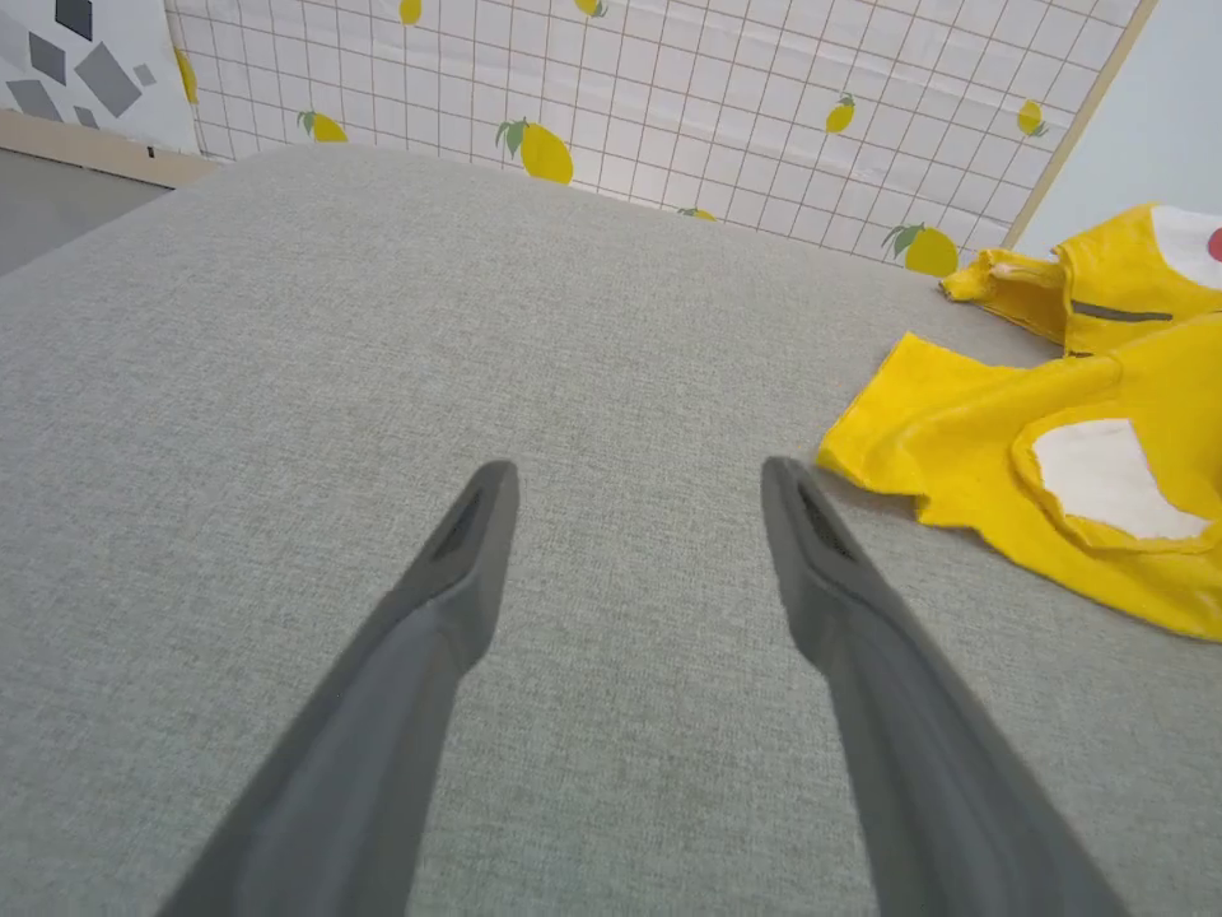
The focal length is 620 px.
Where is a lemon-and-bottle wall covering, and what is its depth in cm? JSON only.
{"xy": [847, 125], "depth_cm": 80.8}
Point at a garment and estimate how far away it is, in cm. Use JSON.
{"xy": [1185, 469], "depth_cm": 25.2}
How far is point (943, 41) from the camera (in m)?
0.73
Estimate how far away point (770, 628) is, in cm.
18.3
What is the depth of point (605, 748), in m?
0.15
